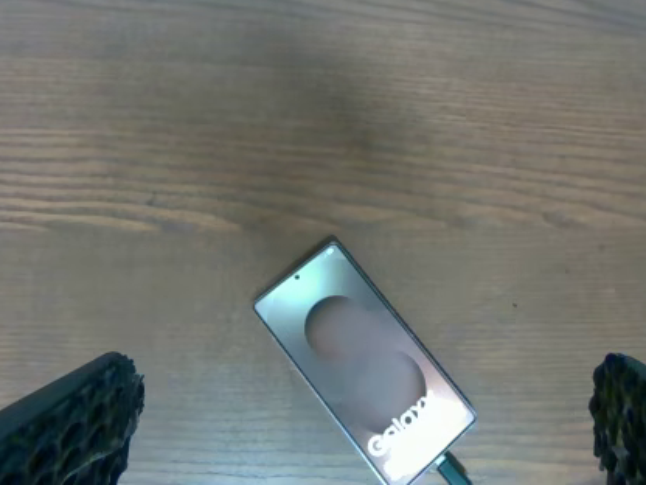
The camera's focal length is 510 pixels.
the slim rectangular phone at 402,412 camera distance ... 0.346 m.
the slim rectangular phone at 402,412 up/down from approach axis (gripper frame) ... 0.208 m down.
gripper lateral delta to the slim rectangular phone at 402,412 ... 0.022 m right.
